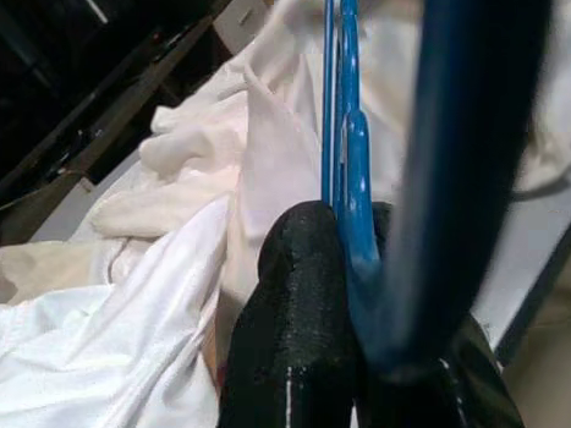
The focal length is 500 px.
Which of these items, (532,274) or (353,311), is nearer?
(353,311)

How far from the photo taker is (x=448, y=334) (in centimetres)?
6.4

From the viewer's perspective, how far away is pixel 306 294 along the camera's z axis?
2.59 inches

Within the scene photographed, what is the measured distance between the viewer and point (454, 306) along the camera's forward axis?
0.06 metres

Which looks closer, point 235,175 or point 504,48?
point 504,48

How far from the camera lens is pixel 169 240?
1.089ft

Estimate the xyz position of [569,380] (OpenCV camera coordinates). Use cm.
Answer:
(50.8, 29.9, 89.2)

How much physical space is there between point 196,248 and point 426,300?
0.27 metres

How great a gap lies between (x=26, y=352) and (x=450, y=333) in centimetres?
31.0

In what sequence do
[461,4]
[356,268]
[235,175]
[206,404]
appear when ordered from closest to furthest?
1. [461,4]
2. [356,268]
3. [206,404]
4. [235,175]

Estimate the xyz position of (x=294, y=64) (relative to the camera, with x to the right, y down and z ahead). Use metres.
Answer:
(0.004, -0.081, 0.266)

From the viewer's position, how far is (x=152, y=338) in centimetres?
28.9

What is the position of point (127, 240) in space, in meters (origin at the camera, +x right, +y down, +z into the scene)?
(-0.152, 0.025, 0.486)

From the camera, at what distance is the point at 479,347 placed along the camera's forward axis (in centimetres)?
6.8

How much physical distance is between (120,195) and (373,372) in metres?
0.51

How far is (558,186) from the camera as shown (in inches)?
11.59

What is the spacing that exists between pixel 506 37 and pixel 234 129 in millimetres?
480

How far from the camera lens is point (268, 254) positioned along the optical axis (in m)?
0.08

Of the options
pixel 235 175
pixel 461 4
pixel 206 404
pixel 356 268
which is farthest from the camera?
pixel 235 175

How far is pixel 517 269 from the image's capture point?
0.900 feet

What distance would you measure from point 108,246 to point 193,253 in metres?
0.21

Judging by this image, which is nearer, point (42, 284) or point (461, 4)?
point (461, 4)

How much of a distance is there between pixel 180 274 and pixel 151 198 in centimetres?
19.3
